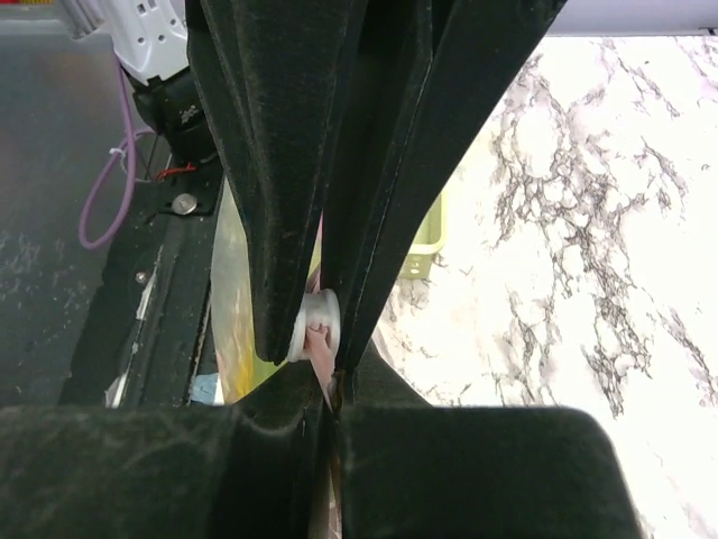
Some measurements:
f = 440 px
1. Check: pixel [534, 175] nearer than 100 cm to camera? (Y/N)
Y.
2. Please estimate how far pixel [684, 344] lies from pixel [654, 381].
5.4 cm.
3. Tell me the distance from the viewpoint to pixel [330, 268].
9.2 cm.
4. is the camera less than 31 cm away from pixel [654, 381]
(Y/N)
N.
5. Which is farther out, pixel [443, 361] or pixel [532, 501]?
Pixel [443, 361].
